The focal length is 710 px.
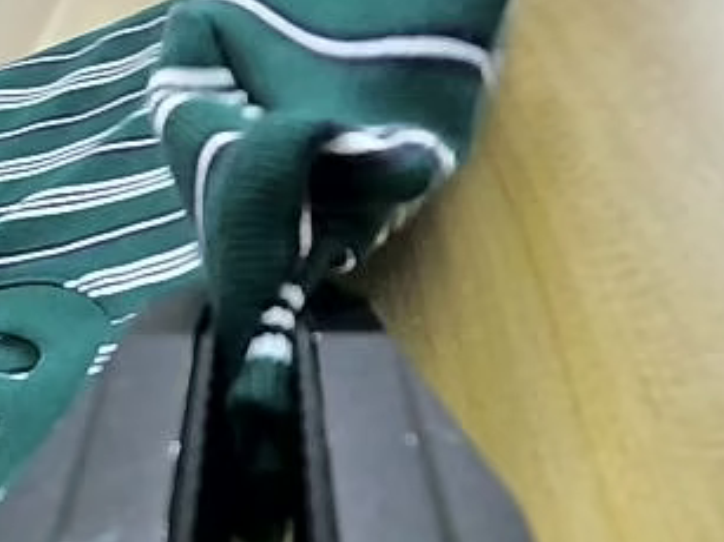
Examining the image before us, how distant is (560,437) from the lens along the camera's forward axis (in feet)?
0.414

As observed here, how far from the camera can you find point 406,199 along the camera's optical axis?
9.3 centimetres

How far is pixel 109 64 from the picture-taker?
0.976ft

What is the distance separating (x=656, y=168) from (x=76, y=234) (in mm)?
157

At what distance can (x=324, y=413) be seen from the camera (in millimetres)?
69

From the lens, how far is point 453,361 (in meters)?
0.141

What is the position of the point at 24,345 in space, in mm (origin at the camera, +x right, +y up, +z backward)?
(-84, -19, -171)

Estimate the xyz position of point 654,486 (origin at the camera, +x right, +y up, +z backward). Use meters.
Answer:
(0.042, -0.031, -0.117)

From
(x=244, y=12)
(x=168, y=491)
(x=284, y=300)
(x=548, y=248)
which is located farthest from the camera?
(x=548, y=248)

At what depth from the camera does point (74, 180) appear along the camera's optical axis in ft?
0.775

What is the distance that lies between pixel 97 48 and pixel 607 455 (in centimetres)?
28.4

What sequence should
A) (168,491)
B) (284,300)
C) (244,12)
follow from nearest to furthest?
(168,491) → (284,300) → (244,12)

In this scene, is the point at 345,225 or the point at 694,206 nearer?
the point at 345,225

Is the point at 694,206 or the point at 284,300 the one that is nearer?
the point at 284,300

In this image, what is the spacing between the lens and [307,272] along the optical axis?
0.278 feet

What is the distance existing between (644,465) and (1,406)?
13.6 cm

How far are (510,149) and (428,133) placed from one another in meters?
0.077

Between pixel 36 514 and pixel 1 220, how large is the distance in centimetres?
21.3

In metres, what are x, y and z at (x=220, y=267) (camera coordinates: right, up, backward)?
(-0.016, 0.000, -0.080)

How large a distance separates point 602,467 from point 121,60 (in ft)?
0.841

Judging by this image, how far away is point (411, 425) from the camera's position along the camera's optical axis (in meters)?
0.068

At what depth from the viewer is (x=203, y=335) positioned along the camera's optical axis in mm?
78

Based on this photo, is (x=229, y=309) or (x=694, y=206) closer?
(x=229, y=309)
